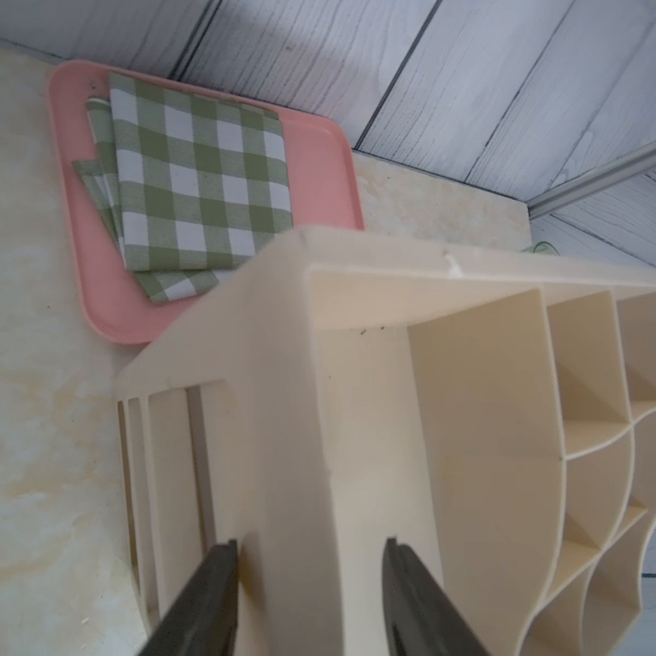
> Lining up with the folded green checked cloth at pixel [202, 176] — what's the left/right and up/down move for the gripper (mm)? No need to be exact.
88 mm left and 66 mm up
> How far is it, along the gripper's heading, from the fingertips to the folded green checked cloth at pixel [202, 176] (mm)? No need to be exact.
approximately 299 mm
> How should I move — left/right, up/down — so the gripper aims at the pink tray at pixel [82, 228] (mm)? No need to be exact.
171 mm left and 35 mm up
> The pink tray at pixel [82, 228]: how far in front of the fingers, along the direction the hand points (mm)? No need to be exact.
approximately 234 mm
